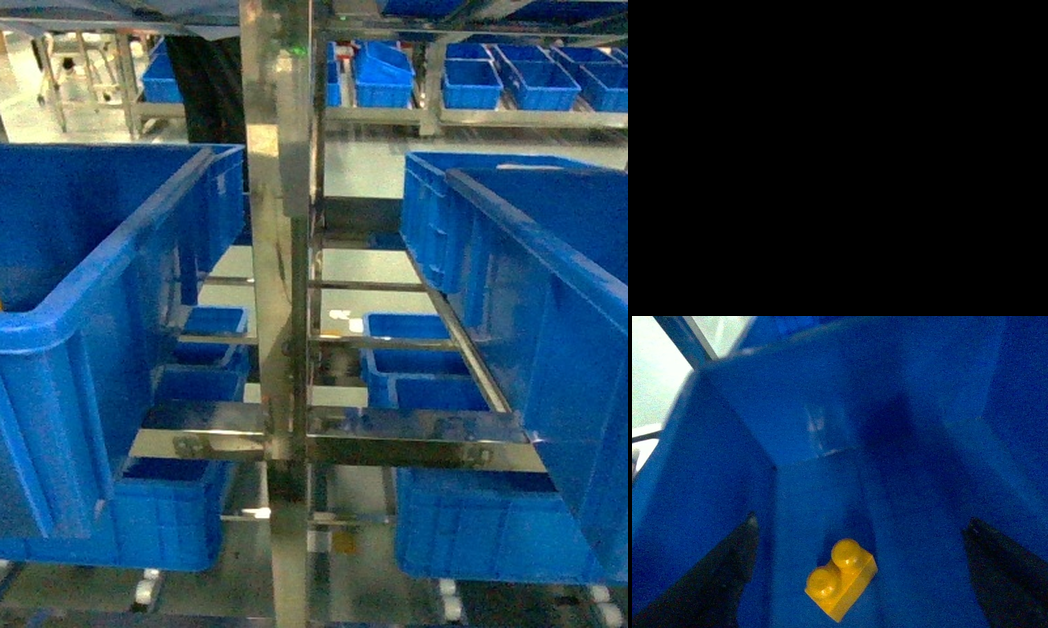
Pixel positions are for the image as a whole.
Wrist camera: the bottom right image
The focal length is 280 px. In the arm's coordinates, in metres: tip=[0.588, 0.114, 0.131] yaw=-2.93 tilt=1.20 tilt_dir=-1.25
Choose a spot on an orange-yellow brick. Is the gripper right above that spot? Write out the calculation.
Orange-yellow brick: pixel (841, 578)
Going straight down, the gripper lands at: (904, 619)
Error right in the image ≈ -0.045 m
Error up in the image ≈ 0.028 m
Image right, in the arm's axes = (cos(yaw), sin(yaw)) = (cos(-2.93), sin(-2.93)) = (-0.978, -0.210)
Image up, in the arm's axes = (-sin(yaw), cos(yaw)) = (0.210, -0.978)
Move = error right · image right + error up · image up = -0.045 · (-0.978, -0.210) + 0.028 · (0.210, -0.978) = (0.050, -0.018) m
Goal = tip + move = (0.588, 0.114) + (0.050, -0.018) = (0.638, 0.096) m
Distance to move = √(0.050² + (-0.018)²) = 0.053 m
Lined up (within 0.02 m)? 0.053 ≥ 0.02, so no
